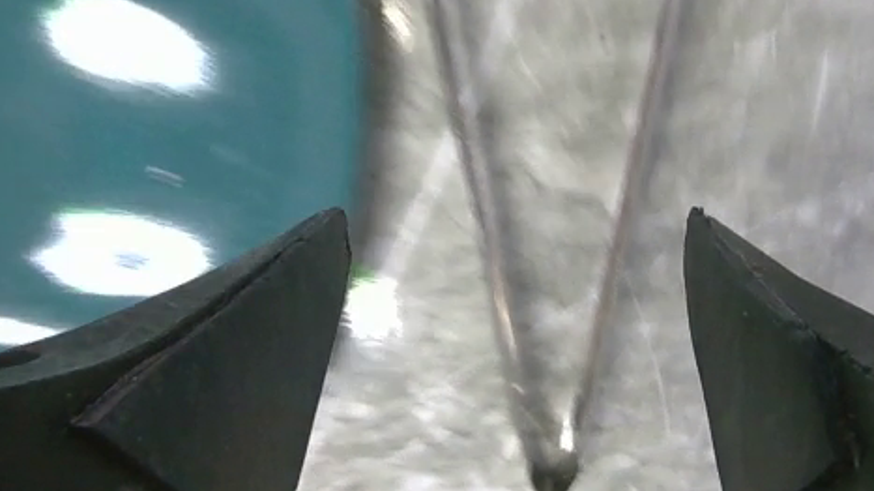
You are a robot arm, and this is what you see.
Is the fingertip distance to the teal plate located at [143, 62] shorter than 0.08 meters?
a) Yes
b) No
b) No
